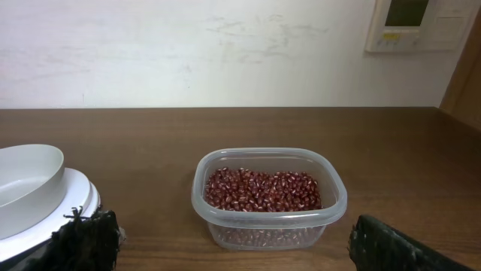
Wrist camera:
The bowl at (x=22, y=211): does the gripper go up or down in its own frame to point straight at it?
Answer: Down
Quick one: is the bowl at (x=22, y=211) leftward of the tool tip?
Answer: Yes
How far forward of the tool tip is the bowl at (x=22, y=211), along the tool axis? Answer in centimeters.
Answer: 10.6 centimeters
